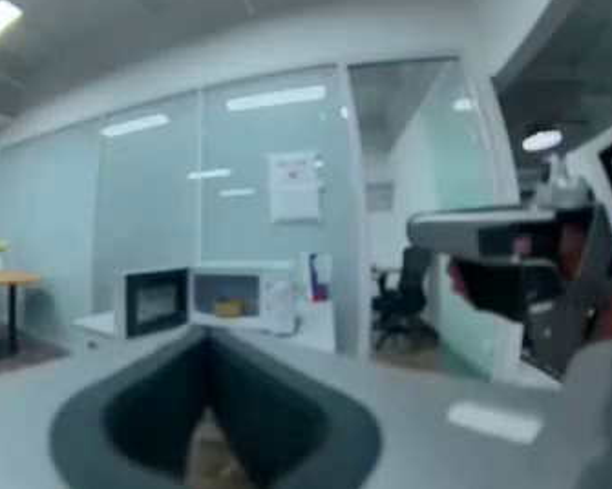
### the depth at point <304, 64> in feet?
5.8

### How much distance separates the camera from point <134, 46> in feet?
6.1

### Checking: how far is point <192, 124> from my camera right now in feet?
6.1

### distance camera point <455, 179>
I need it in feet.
6.6

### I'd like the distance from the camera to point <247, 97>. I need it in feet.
6.0

